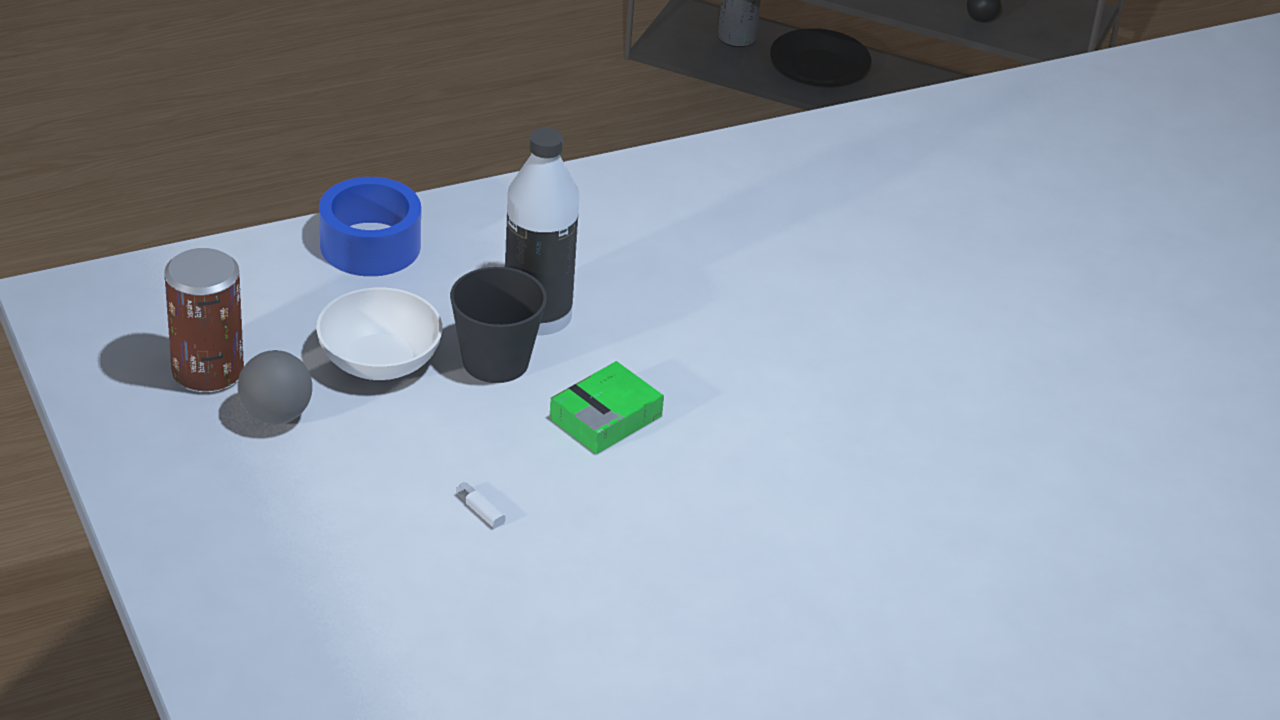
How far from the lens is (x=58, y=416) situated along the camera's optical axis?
2201mm

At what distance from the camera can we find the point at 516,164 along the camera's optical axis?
3838 millimetres

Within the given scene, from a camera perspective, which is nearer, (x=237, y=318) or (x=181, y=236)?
(x=237, y=318)

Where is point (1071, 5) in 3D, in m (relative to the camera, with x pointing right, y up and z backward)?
(0.689, 0.566, -3.913)

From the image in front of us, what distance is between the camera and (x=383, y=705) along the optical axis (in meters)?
1.962

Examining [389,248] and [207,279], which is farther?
[389,248]

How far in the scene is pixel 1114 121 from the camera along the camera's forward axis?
8.805 ft

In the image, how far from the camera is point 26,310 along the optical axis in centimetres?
231.2

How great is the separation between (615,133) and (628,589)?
192.4cm

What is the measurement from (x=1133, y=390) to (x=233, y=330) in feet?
2.776

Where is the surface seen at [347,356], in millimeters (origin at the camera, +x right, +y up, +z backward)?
(-273, 3, -2285)

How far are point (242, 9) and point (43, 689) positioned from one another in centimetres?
154.6

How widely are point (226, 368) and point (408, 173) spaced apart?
160.3 centimetres

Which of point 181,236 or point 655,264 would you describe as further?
point 181,236

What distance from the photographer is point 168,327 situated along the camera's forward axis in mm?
2214

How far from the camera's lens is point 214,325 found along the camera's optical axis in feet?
7.174

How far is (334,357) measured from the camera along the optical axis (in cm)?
223.5

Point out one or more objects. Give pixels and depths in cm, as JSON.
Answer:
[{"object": "ball", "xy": [275, 387], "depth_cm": 216.7}, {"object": "can", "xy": [204, 319], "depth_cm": 217.9}]
